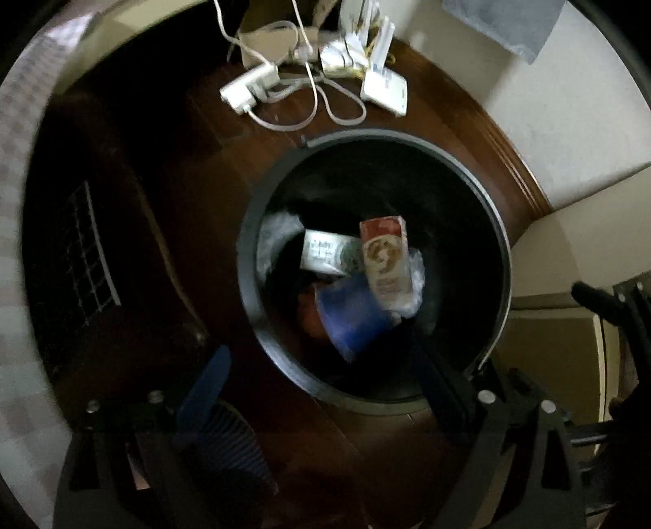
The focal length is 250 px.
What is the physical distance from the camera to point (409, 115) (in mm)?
468

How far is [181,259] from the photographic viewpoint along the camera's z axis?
0.41 meters

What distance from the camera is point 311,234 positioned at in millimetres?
316

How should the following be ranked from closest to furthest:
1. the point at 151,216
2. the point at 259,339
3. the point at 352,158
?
the point at 259,339
the point at 352,158
the point at 151,216

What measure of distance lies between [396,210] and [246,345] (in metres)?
0.32

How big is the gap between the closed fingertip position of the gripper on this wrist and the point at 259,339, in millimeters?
60

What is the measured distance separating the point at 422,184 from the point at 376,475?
21.27 inches

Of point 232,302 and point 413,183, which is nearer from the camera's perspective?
point 413,183

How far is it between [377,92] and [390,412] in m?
0.58

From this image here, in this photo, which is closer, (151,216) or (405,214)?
(405,214)

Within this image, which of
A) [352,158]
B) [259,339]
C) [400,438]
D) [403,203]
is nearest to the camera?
[259,339]

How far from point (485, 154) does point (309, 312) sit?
0.58 meters

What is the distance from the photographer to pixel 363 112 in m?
0.46

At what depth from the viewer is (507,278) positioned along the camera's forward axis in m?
0.17

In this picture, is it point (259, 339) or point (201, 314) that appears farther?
point (201, 314)

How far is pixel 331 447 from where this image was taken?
0.40 m

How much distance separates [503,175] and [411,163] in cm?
47.1

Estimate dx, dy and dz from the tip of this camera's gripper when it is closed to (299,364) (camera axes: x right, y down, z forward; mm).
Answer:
(-13, 28, 42)

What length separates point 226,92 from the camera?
1.316 feet

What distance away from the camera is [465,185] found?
7.47 inches

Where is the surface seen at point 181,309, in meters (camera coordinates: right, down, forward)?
(-0.195, 0.045, 0.315)

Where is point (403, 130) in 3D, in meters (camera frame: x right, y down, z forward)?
(0.188, -0.329, 0.463)

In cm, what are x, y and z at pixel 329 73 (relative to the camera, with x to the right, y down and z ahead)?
(2.6, -49.1, 45.0)

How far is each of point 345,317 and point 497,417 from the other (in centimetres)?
19.3

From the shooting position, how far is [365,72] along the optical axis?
1.377 feet

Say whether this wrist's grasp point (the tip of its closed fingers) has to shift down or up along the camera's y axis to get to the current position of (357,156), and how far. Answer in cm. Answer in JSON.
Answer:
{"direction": "up", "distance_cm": 15.0}

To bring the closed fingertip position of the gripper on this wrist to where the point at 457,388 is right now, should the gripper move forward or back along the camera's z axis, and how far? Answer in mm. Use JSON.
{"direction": "back", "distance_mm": 57}
